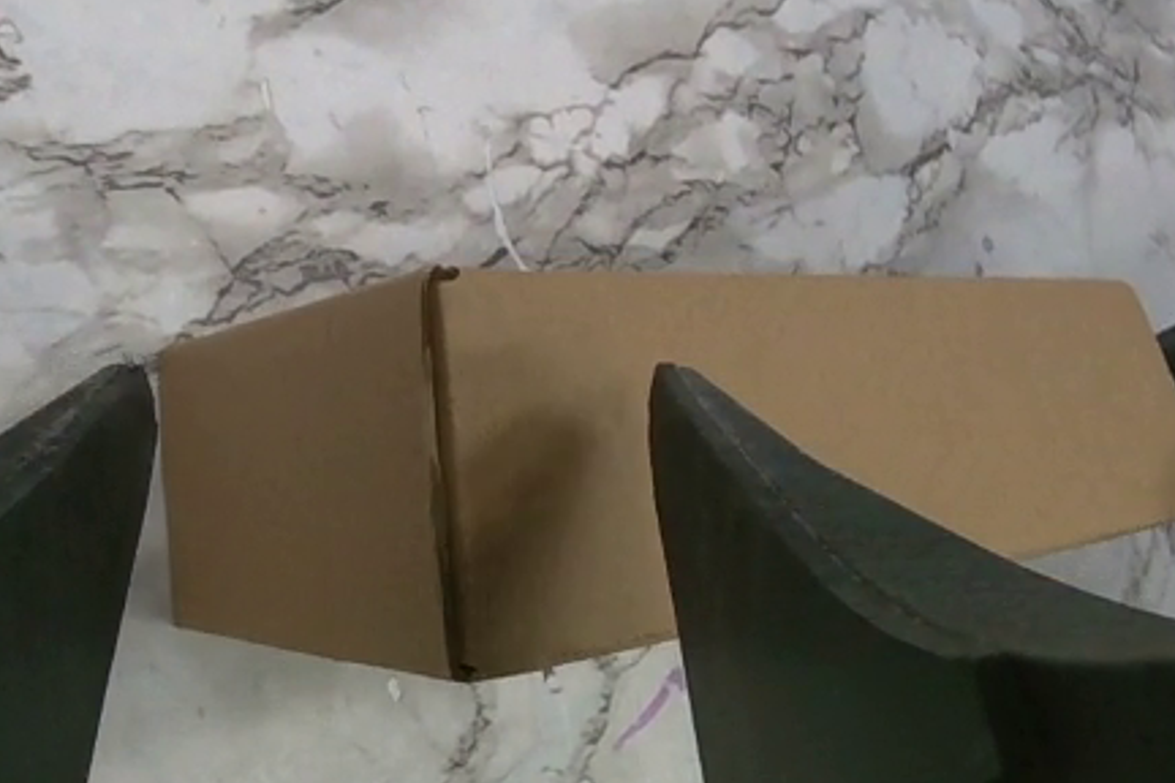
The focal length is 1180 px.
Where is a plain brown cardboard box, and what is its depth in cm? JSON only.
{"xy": [406, 474], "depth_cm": 15.0}
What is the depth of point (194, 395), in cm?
20.7
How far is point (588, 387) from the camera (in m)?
0.160
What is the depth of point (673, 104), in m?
0.315
